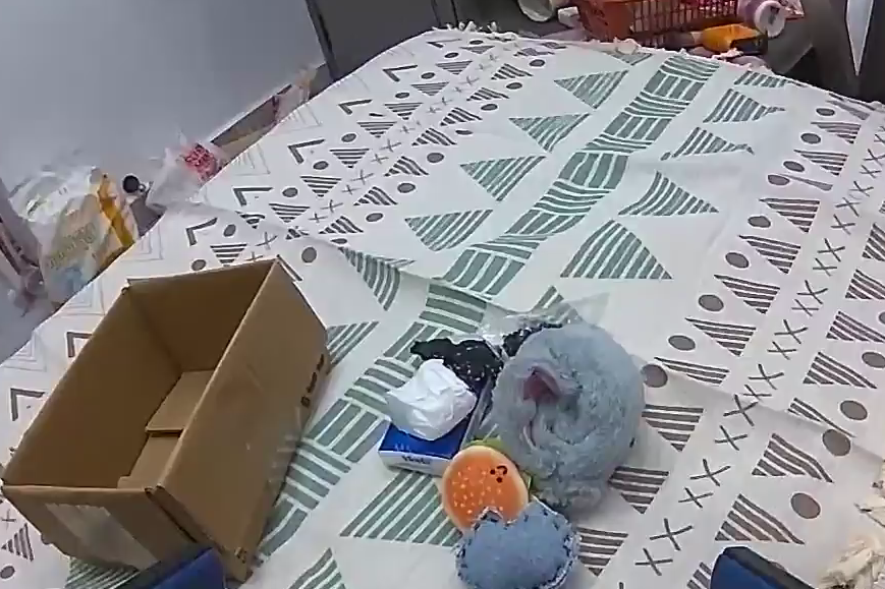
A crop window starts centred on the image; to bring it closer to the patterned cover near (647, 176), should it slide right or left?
Right

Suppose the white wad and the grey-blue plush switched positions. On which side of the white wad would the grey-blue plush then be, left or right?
Left

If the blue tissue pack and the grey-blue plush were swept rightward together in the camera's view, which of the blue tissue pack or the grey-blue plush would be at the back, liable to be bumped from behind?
The blue tissue pack

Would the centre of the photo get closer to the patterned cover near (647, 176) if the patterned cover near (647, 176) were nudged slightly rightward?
No

